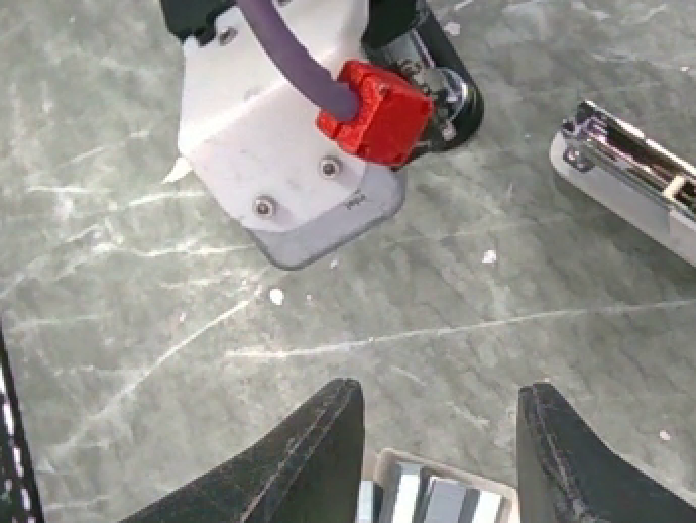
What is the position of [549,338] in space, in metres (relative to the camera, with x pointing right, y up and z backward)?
(0.078, -0.029, -0.329)

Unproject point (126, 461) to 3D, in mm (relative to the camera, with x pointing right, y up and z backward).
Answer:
(-93, -86, -388)

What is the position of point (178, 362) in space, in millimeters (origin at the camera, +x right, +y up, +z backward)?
(-72, -44, -394)

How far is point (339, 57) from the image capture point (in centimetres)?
21.2

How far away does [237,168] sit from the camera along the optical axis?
0.223 meters

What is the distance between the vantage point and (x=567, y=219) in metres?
0.342

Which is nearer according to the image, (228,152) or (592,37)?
(228,152)

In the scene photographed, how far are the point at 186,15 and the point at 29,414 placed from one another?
231 millimetres

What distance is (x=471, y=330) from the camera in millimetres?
343

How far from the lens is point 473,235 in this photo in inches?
14.04

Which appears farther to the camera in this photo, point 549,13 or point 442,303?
point 549,13

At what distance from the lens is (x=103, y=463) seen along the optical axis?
39.3 centimetres

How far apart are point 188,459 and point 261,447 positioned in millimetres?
272

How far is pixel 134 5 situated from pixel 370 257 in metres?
0.207

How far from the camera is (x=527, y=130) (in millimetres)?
363

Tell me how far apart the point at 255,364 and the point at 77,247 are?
119mm

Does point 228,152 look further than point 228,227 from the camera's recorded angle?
No

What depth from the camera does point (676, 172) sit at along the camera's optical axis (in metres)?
0.303

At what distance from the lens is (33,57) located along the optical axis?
0.497m

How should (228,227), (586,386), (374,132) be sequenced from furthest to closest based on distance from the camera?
(228,227) > (586,386) > (374,132)

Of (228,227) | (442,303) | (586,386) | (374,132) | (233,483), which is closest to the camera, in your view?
(233,483)

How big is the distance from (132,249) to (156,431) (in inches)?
3.51

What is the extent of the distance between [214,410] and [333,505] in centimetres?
26.3
